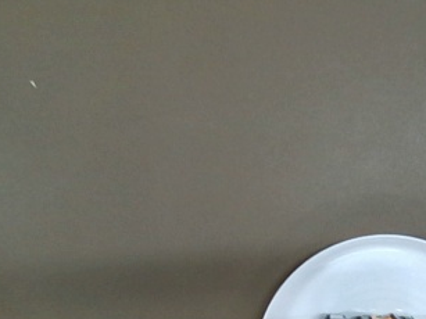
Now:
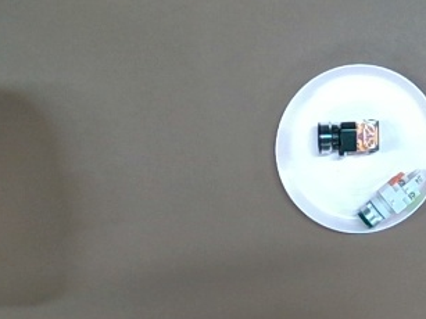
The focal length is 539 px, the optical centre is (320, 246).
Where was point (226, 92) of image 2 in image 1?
[190, 248]
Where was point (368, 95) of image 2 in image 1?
[406, 278]
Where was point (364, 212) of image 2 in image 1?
out of view
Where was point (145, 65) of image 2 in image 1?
[69, 195]
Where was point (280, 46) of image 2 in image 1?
[281, 191]
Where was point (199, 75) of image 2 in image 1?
[151, 219]
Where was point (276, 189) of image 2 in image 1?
out of view
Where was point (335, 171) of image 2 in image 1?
out of view
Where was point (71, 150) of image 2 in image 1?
out of view
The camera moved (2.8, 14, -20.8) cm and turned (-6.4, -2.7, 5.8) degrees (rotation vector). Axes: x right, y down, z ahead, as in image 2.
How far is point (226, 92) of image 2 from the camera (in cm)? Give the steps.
In image 1: (190, 248)
Lens distortion: small
Without the rotation = (190, 248) rotated by (6.4, 2.7, -5.8) degrees = (214, 200)
Parallax in y = 200 - 92 = 108 px
Pixels from centre = 200 - 246 = -46 px
Depth = (focal length × move down - pixels from centre × move ahead) / parallax = (539 × 14 - (-46) × (-20.8)) / 108 = (7546 - 956.8) / 108 = 6589.2 / 108 = 61.0 cm
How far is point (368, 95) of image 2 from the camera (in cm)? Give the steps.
In image 1: (406, 278)
Lens distortion: small
Without the rotation = (406, 278) rotated by (6.4, 2.7, -5.8) degrees = (432, 208)
Parallax in y = 208 - 95 = 113 px
Pixels from centre = 208 - 246 = -38 px
Depth = (focal length × move down - pixels from centre × move ahead) / parallax = (539 × 14 - (-38) × (-20.8)) / 113 = (7546 - 790.4) / 113 = 6755.6 / 113 = 59.8 cm
